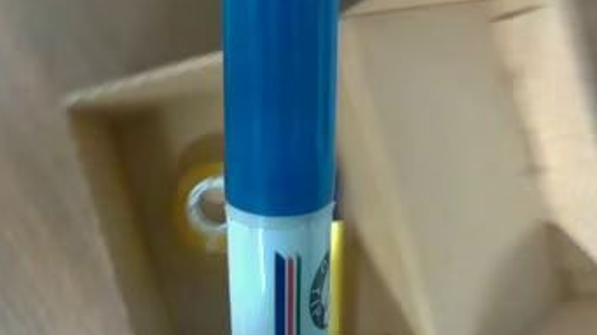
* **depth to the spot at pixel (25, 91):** 348 millimeters
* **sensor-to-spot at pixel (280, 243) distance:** 77 millimeters
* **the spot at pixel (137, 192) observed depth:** 355 millimeters
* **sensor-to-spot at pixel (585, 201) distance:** 336 millimeters
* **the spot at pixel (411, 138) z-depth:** 287 millimeters
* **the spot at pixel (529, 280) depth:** 329 millimeters
